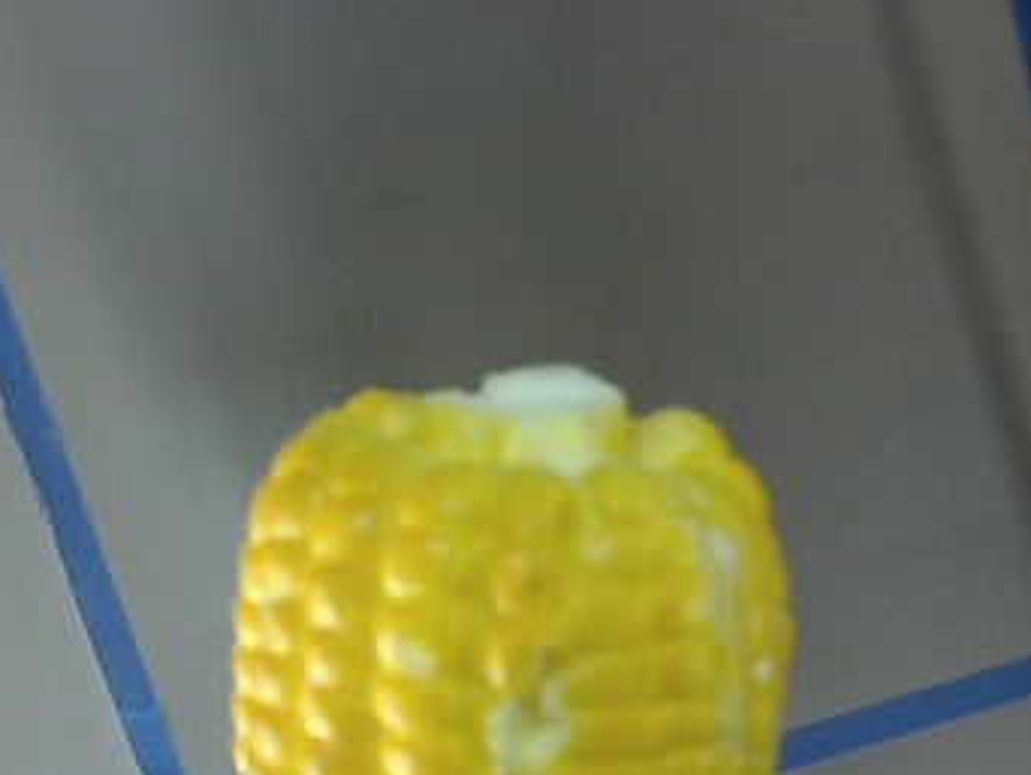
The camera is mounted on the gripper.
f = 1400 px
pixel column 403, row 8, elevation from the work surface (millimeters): 0
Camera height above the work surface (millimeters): 320
